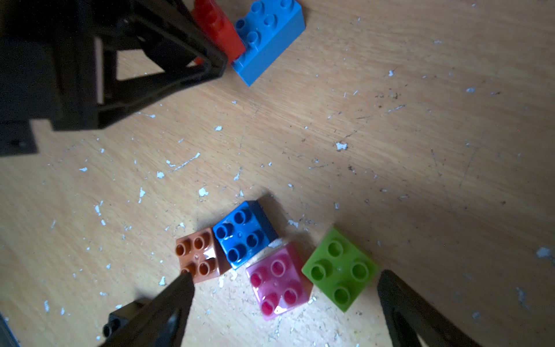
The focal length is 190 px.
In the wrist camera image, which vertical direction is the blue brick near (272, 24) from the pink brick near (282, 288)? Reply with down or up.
up
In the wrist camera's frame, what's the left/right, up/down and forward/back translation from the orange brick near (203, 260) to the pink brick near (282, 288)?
5.3 centimetres right, then 1.0 centimetres down, then 1.3 centimetres back
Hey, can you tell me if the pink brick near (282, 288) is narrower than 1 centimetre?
no
